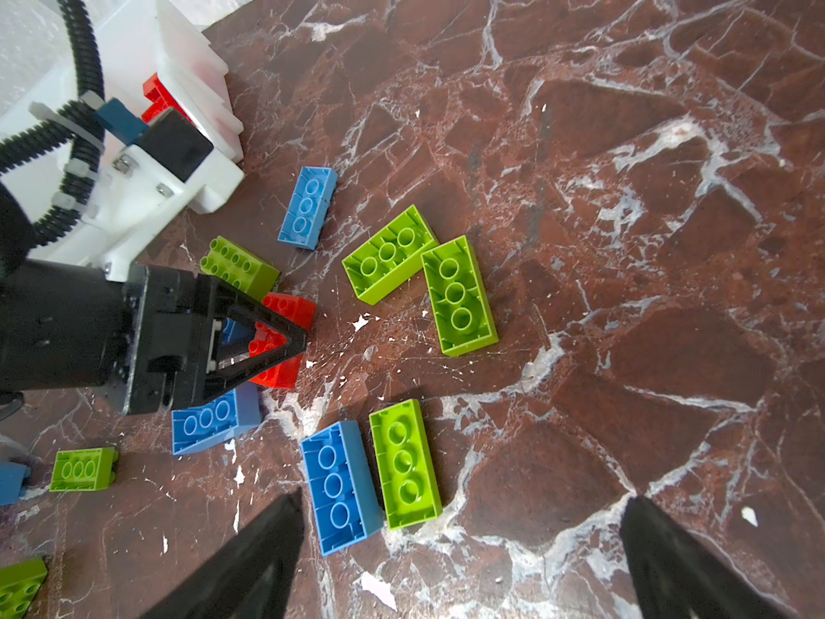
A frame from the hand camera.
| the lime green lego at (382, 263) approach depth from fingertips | 17.0 cm |
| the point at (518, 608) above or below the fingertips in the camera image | Below |
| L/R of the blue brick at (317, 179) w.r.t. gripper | Left |
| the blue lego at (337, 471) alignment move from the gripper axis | 7.4 cm left; 9.8 cm down |
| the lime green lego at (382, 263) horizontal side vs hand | Left |
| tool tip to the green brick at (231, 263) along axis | 21.1 cm |
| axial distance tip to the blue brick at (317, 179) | 25.1 cm |
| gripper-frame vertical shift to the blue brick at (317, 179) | 4.8 cm up |
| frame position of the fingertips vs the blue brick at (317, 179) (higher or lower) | Lower |
